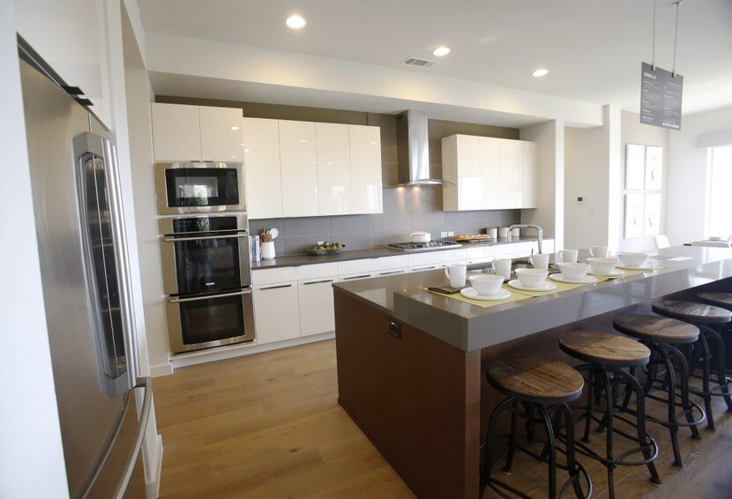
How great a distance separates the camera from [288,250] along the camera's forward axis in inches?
162

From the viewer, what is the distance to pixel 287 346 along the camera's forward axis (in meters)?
3.68

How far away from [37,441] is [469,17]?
3498 mm

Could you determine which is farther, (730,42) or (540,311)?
(730,42)

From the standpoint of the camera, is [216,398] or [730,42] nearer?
[216,398]

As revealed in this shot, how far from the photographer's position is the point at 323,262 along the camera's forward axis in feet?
12.1

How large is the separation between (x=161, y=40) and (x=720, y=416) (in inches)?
190

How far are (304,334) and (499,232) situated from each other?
341cm

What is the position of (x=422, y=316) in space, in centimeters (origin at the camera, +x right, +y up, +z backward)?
(24, -28, -153)

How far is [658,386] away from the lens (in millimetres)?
2596

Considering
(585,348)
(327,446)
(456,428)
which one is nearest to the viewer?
(456,428)

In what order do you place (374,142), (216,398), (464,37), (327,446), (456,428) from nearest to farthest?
1. (456,428)
2. (327,446)
3. (216,398)
4. (464,37)
5. (374,142)

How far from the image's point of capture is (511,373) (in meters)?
1.51

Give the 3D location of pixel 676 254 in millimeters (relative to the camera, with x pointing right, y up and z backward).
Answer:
(2373, -37, -2744)

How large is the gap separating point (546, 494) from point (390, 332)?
103cm

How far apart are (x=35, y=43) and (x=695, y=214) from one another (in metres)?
8.86

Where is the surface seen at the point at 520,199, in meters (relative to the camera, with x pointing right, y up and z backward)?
(2.31, 0.74, -5.36)

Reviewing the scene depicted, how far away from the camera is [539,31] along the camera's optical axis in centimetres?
321

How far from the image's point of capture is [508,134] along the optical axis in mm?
5656

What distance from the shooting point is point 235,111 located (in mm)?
3277

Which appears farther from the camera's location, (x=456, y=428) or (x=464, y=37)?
(x=464, y=37)

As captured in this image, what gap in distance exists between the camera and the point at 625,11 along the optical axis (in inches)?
116

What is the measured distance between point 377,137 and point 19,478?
159 inches
